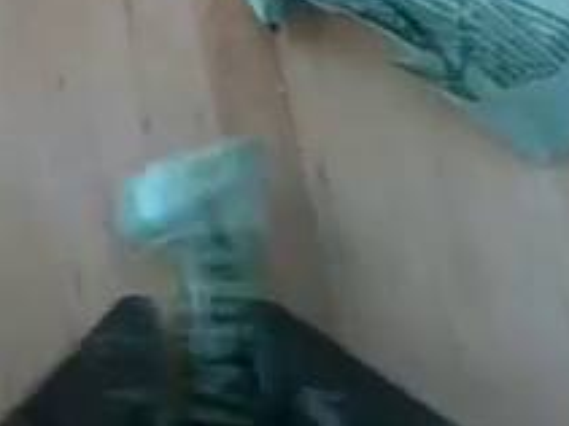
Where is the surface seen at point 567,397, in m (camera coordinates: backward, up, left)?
(-0.118, -0.023, -0.035)

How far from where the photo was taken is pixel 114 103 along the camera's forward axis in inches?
4.48

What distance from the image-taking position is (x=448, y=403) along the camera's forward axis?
0.374 ft

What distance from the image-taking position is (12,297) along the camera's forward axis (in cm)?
10.5

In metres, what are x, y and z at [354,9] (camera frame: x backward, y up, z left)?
(-0.116, 0.026, -0.009)

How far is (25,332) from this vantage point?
105 millimetres

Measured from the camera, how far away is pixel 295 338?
9.5cm

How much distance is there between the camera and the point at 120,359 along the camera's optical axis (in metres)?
0.084

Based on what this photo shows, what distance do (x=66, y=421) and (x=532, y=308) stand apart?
0.069 metres

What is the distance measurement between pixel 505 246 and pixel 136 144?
0.164 feet

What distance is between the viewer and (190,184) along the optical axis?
0.105 m

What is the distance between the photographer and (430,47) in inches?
4.59

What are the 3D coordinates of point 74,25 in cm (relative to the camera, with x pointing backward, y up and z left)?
(-11.5, 2.5, 2.9)

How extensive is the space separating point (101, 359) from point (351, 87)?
0.055 m

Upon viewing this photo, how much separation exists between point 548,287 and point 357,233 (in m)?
0.026

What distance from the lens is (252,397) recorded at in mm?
98

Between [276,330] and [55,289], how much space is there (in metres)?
0.029
